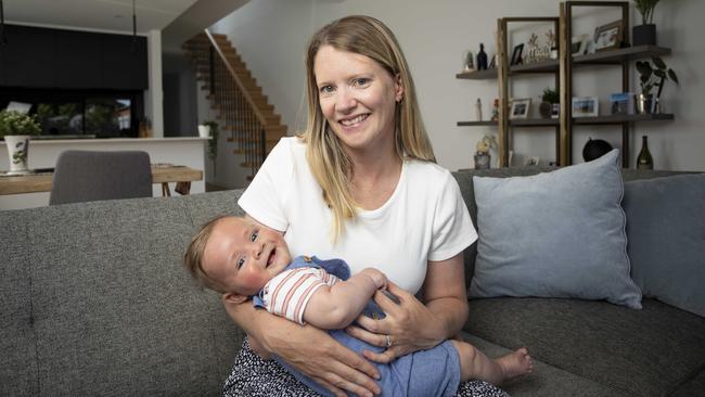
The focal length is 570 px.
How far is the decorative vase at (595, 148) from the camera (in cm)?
433.2
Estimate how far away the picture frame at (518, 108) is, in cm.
512.1
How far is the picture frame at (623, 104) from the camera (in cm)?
419.9
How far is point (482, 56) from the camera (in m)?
5.29
